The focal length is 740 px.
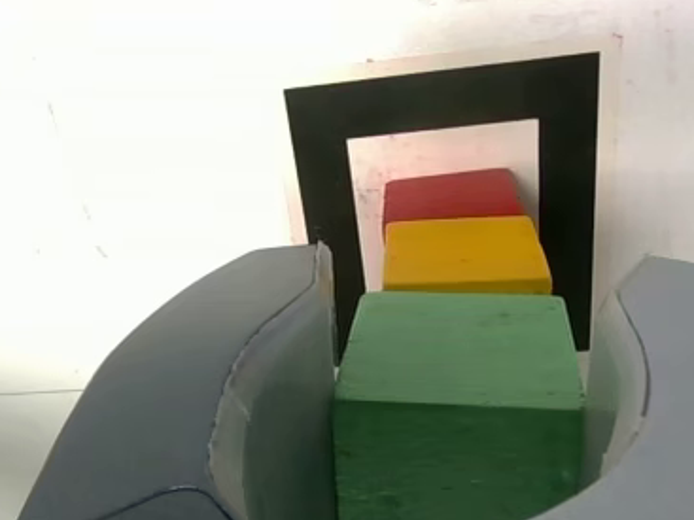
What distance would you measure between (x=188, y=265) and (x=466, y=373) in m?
0.17

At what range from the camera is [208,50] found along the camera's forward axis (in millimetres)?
237

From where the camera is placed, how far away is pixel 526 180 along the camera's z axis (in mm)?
248

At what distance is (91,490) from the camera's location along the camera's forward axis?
0.07 meters

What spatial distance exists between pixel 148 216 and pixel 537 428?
188 millimetres

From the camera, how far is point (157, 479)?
0.245ft

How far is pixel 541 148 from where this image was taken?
243 mm

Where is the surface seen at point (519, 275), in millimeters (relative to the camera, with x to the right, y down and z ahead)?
(41, 4, 176)

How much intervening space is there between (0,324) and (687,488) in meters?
0.28

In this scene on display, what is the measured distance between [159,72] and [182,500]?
19.4 cm

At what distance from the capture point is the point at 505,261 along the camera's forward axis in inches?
7.22

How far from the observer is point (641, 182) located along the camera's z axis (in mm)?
245

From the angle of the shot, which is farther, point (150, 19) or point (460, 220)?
point (150, 19)

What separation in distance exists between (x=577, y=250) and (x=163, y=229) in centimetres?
14.6

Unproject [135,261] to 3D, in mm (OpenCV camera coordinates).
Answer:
(-78, 1, 272)

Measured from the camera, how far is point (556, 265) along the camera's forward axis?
0.853ft

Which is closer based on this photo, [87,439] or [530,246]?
[87,439]

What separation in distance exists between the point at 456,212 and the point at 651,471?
0.16 m

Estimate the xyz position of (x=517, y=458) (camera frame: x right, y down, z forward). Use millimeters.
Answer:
(26, 31, 112)

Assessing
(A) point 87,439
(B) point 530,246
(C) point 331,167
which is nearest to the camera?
(A) point 87,439

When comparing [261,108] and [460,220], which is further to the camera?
[261,108]

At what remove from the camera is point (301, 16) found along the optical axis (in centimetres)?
23.1

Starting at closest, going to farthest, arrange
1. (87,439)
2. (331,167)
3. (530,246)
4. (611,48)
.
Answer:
(87,439) → (530,246) → (611,48) → (331,167)
